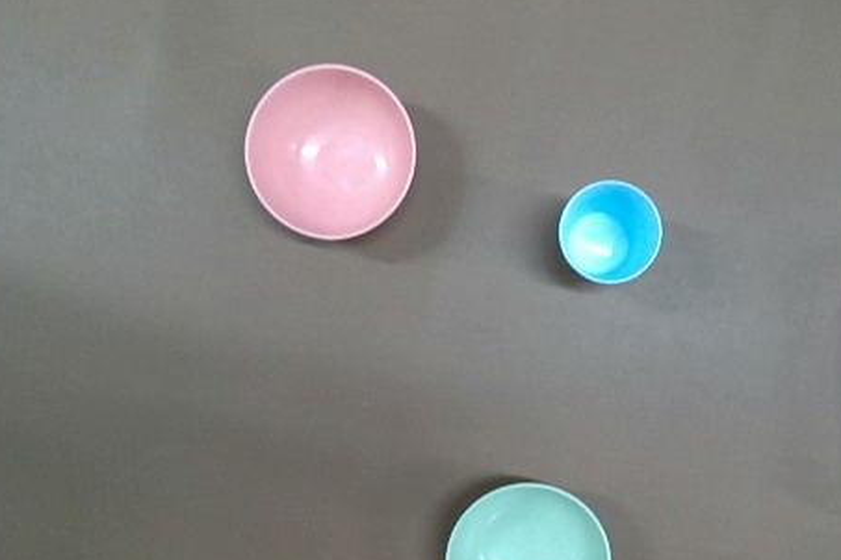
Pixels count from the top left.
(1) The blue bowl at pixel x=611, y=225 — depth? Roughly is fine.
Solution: About 60 centimetres
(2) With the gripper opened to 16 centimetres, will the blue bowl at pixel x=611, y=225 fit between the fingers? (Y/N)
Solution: Y
